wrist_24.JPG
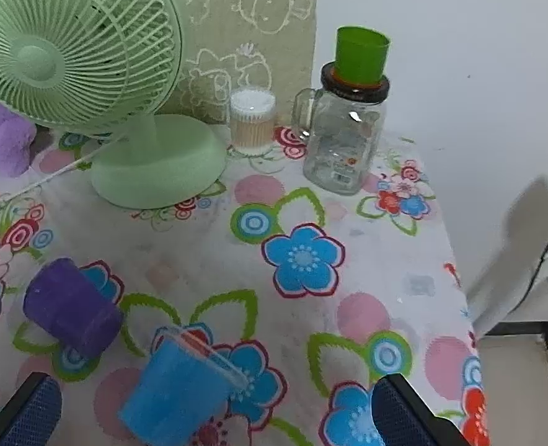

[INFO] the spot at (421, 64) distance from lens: 473 millimetres.
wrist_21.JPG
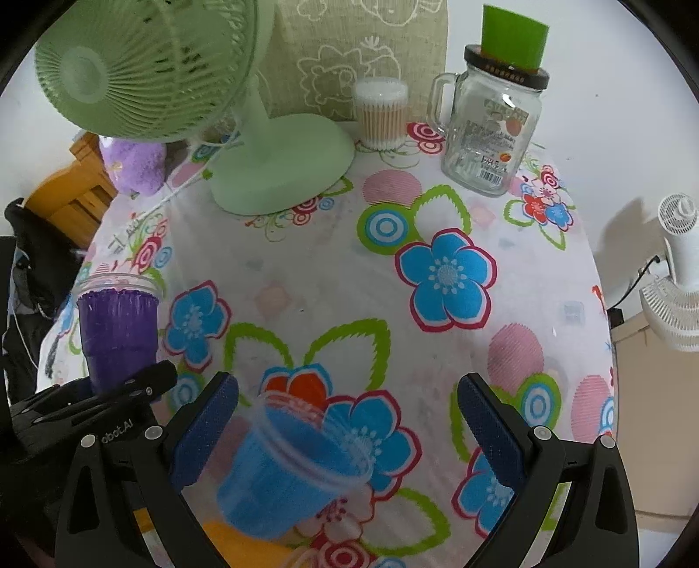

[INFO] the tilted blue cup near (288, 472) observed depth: 104 millimetres.
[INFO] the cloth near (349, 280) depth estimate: 215 millimetres.
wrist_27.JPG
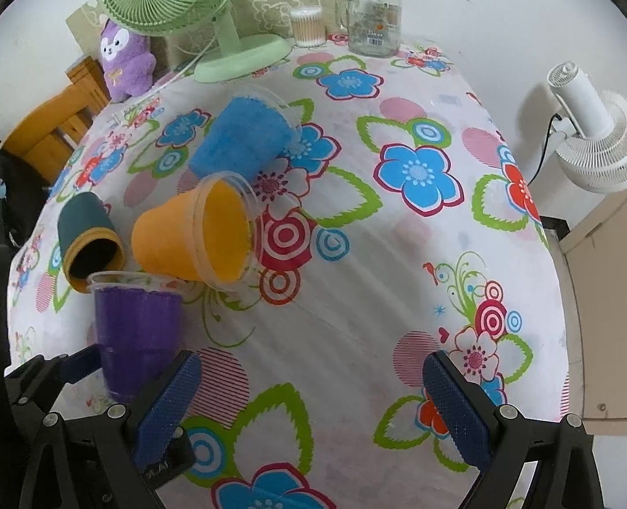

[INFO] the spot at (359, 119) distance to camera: 262 millimetres.
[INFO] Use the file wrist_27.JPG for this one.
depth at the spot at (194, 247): 141 millimetres.
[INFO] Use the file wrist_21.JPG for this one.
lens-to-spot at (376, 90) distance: 213 millimetres.
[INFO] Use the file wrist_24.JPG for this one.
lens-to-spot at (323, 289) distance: 367 millimetres.
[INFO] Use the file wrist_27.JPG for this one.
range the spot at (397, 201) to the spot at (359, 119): 114 millimetres.
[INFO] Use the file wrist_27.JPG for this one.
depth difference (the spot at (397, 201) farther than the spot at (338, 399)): 58 millimetres.
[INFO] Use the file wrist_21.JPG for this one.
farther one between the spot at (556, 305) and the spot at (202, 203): The spot at (202, 203).
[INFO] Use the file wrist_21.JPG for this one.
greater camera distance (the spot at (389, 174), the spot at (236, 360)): The spot at (389, 174).
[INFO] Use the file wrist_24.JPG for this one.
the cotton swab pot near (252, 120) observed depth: 450 millimetres.
